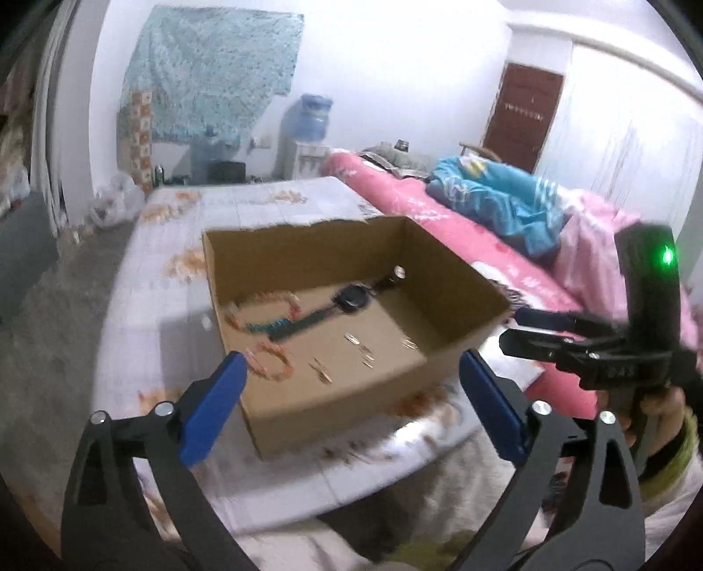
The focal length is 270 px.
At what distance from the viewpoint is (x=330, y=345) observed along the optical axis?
0.321 m

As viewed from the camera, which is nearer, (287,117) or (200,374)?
(200,374)

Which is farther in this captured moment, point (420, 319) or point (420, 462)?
point (420, 319)

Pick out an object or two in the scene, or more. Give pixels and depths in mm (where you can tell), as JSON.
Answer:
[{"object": "multicoloured bead bracelet", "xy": [263, 314]}, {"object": "blue blanket", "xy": [505, 197], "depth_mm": 687}, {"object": "open cardboard box", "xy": [330, 417], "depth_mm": 184}, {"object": "orange bead bracelet", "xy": [273, 364]}, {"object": "black wristwatch", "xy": [351, 299], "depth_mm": 375}, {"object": "water dispenser", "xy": [307, 128]}]

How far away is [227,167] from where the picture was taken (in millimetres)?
1611

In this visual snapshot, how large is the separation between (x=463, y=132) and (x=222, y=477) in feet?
10.673

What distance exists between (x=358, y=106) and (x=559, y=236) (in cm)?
200.9

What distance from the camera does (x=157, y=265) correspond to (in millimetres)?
352

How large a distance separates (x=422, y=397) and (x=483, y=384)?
229 mm

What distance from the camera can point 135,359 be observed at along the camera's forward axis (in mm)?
224

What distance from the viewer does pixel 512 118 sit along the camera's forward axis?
2.265m

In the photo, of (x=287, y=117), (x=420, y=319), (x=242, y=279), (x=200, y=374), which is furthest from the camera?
(x=287, y=117)

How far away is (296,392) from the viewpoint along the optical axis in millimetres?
262

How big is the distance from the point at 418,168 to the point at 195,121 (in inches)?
66.73

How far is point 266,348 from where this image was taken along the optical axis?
0.293 m

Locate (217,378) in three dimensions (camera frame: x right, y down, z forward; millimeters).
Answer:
(-49, 36, 84)

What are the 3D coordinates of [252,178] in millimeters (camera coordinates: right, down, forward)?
(-822, -819, 1979)

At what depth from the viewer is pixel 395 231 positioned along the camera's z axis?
1.366 feet
